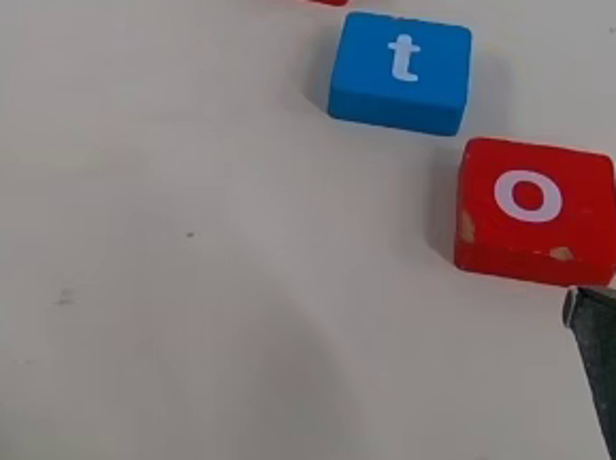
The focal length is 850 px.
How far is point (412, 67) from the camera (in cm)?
20.9
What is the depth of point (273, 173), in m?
0.200
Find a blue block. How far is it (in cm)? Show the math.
Pixel: (401, 73)
Edge pixels: (335, 64), (470, 83)
Size in pixels = sqrt((470 - 335)^2 + (83 - 64)^2) = 136 px
Physical size: about 3.3 cm
Depth = focal length * physical size / size in pixels = 850 * 3.3 / 136 = 20.6 cm
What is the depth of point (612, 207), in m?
0.180
